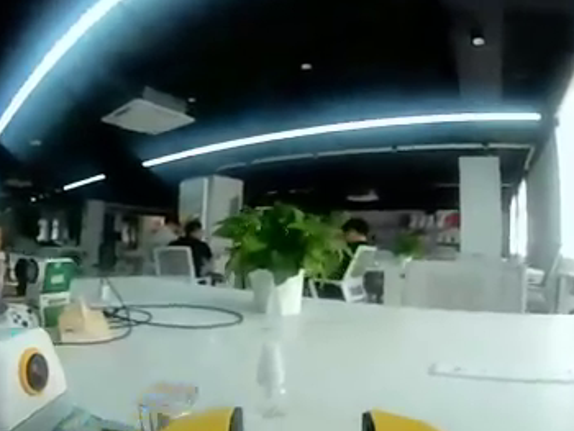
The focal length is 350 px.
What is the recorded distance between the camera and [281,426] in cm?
32.4

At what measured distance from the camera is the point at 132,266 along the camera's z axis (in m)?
5.05

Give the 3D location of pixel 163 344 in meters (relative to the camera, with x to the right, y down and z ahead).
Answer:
(-0.239, 0.240, 0.599)

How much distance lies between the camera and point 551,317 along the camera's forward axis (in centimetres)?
77.6

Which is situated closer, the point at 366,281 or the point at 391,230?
the point at 366,281

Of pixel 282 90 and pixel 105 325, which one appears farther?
pixel 282 90

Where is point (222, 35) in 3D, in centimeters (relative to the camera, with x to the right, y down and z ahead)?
(-56.7, -153.3, 263.4)

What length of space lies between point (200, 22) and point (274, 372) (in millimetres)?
2871

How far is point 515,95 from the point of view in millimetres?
2949

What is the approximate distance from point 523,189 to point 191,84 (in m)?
4.96

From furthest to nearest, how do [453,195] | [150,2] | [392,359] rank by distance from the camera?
[453,195] > [150,2] > [392,359]

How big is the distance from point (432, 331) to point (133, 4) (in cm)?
286.1

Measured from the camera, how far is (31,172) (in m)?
4.85

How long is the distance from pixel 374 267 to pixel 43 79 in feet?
13.26

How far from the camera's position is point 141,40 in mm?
2611

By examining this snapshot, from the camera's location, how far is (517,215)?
462.2 cm

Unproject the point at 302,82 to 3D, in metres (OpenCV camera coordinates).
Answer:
(0.138, -1.334, 3.310)

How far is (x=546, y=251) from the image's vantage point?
339.4 cm

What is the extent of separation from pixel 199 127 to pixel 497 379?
4336 millimetres

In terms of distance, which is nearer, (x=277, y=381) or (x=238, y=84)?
(x=277, y=381)

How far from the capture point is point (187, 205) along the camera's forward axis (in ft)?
18.36

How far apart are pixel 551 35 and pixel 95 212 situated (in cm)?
634.8

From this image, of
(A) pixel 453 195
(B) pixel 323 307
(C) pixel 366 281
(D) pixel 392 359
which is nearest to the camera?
(D) pixel 392 359
